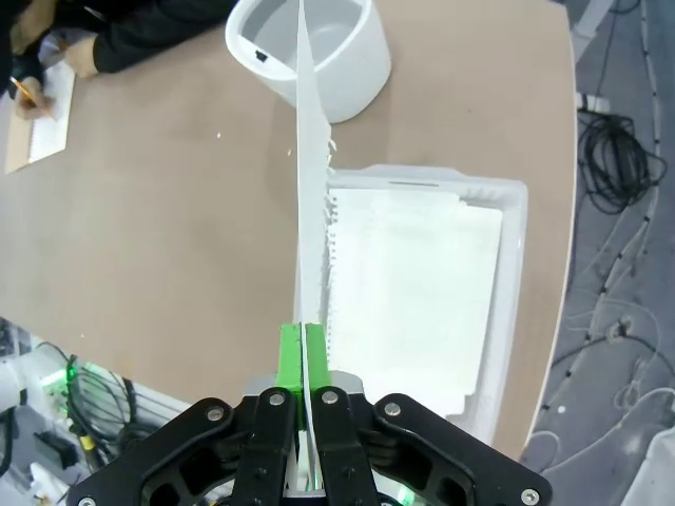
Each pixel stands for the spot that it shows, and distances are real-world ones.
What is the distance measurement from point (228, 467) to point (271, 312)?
37.5 centimetres

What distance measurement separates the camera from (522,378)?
0.395m

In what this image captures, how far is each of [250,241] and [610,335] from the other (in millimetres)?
1295

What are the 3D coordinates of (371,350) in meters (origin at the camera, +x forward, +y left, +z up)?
(0.434, -0.039, -0.102)

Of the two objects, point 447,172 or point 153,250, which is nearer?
point 447,172

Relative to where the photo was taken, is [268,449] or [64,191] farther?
[64,191]

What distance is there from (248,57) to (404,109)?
0.186 metres

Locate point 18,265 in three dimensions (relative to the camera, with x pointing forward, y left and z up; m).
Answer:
(0.617, 0.682, -0.006)

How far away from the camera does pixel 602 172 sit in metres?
1.092

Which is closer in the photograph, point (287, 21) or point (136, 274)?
point (287, 21)

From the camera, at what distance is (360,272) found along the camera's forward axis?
42.9 centimetres

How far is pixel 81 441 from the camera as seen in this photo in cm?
69.1

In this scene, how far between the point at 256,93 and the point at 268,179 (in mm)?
118

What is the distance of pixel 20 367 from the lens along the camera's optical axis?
649 mm

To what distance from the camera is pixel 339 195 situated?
41.3 cm

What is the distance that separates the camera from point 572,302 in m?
1.153

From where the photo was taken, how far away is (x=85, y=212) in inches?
21.48

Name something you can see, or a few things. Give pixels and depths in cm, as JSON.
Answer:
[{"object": "brown bench", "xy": [158, 210], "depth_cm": 50.3}]
